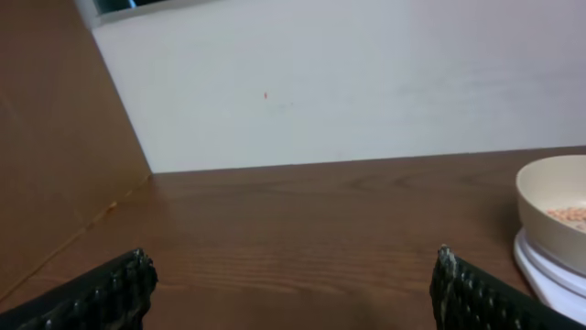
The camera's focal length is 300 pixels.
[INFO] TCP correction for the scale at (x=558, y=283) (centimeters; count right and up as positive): [+27, -17]
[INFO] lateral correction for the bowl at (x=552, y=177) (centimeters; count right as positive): +32
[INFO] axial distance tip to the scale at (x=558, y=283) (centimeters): 14
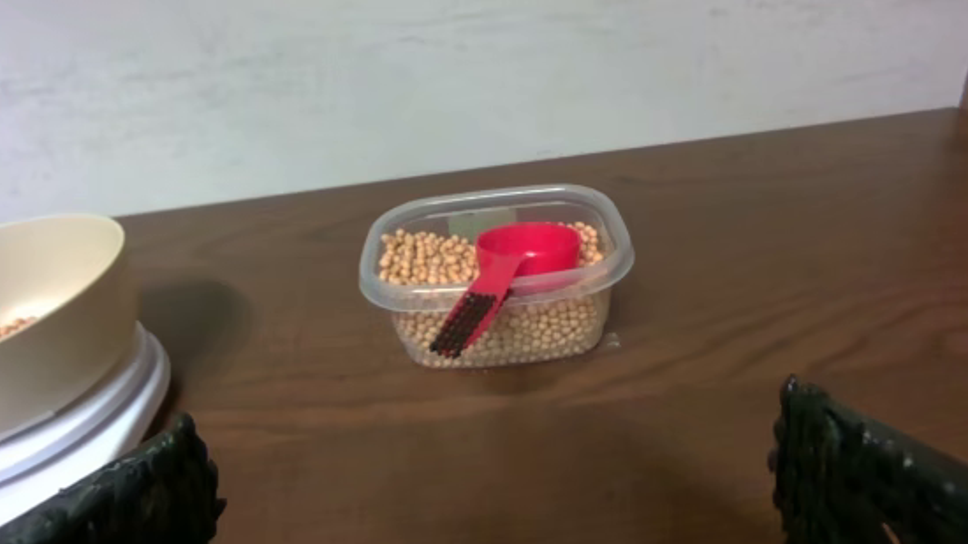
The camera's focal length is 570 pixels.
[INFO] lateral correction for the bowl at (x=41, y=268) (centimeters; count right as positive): -29
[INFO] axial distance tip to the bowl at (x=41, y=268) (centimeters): 27
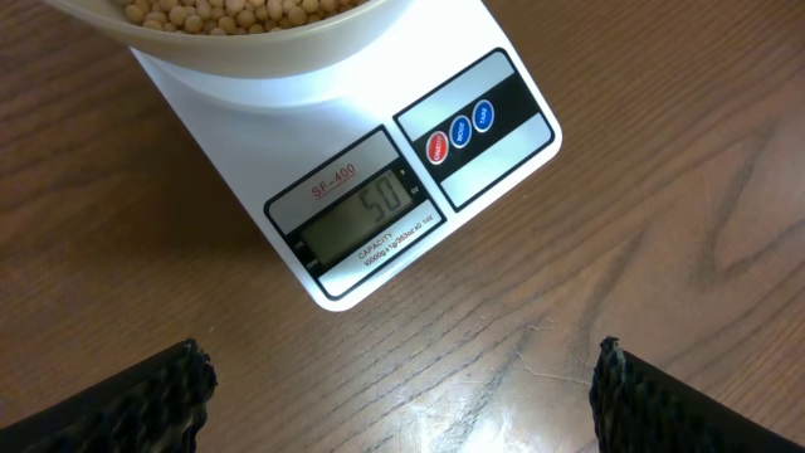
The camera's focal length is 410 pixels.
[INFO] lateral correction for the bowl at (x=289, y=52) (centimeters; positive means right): -3
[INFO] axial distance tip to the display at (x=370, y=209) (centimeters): 11
